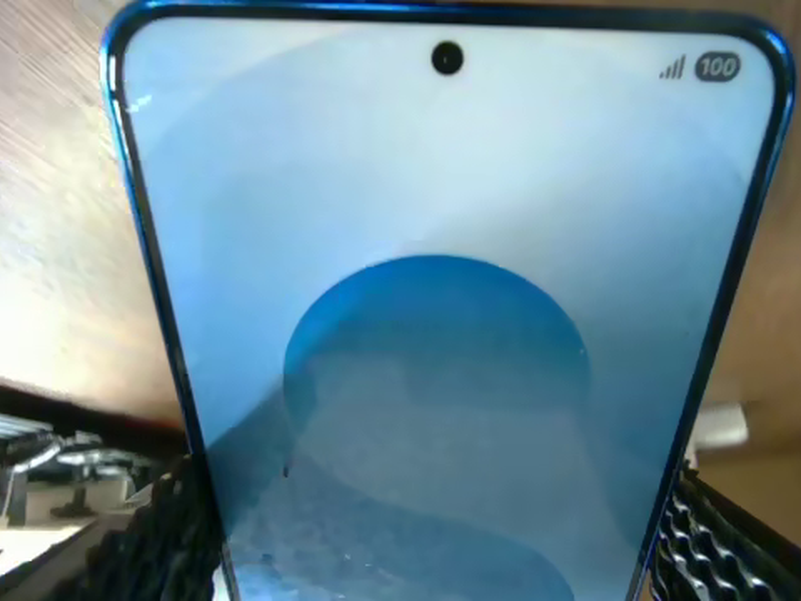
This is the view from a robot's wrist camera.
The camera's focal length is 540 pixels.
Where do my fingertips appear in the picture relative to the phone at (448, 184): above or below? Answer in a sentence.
The fingertips appear below the phone at (448, 184) in the picture.
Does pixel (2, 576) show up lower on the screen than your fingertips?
Yes.
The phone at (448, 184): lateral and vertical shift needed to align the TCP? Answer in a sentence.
Shift it 1 mm to the right and 56 mm up.
